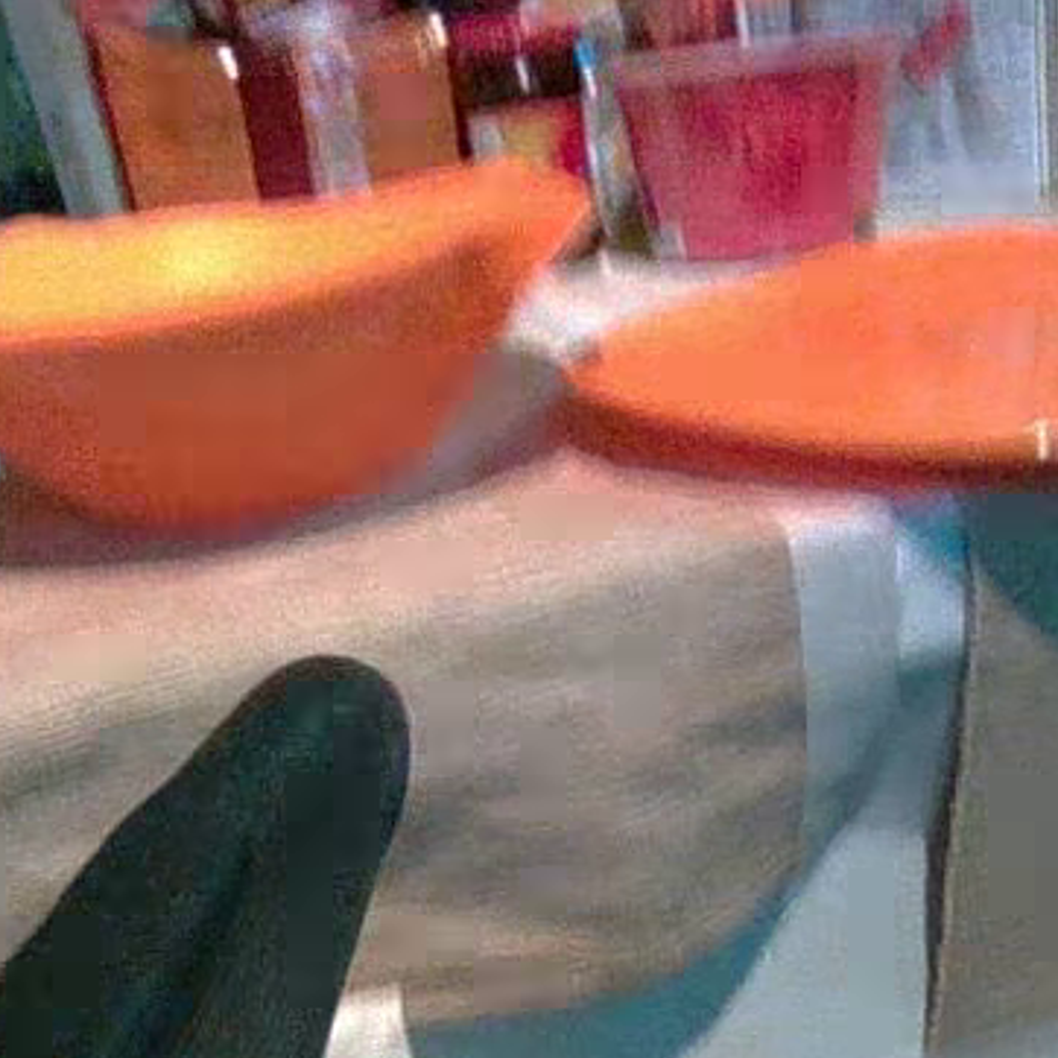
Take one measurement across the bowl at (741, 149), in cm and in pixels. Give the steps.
Physical span ≈ 11.0 cm
Opposite edges: (635, 157), (880, 139)
Span in pixels = √((880 − 635)² + (157 − 139)²) = 246 px
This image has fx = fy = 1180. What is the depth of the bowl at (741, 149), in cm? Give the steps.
Depth = focal length × physical span / span in pixels = 1180 × 11.0 / 246 = 52.8 cm
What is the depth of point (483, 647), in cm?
23.4
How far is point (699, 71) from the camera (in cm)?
48.6
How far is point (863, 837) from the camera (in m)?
0.30
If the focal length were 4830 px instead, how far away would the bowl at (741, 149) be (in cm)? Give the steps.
Depth = focal length × physical span / span in pixels = 4830 × 11.0 / 246 = 216.0 cm
